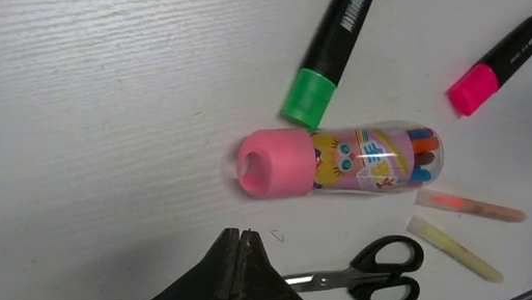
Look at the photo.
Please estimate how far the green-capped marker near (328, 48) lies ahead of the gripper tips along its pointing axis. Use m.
I'd say 0.153 m.
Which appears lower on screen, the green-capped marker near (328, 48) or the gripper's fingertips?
In the 2D image, the gripper's fingertips appear lower than the green-capped marker near (328, 48).
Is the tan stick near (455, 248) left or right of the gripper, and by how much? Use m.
0.170 m right to line up with the tan stick near (455, 248).
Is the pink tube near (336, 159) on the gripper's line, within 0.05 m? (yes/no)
no
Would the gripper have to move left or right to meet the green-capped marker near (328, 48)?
right
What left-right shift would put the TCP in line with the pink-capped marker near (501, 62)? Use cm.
Estimate: 19.2 cm right.
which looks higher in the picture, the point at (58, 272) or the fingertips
In the picture, the fingertips appear higher than the point at (58, 272).
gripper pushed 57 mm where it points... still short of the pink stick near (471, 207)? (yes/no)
yes
